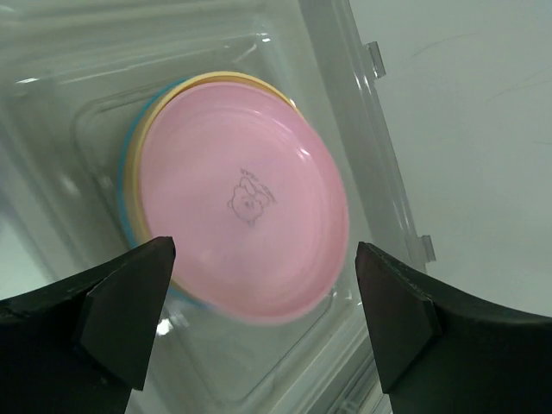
What's the range from the camera to the plastic bin located at (x=362, y=130)? (Use 'not visible' if it's out of view.)
I'd estimate 45.7 centimetres.
Locate the yellow-orange plate and estimate the distance from the camera (centimetres). (Use 'not visible' if it's out of view.)
(x=225, y=79), 27.2 centimetres
Is the point at (x=78, y=354) farther from the camera than the point at (x=290, y=26), or is it the other way around?
The point at (x=290, y=26) is the more distant one.
Could you check which is nearer to the camera, the point at (x=91, y=392) or the point at (x=393, y=233)?
Going with the point at (x=91, y=392).
Point to a pink plate. (Use 'not visible' if it's out of view.)
(x=241, y=198)
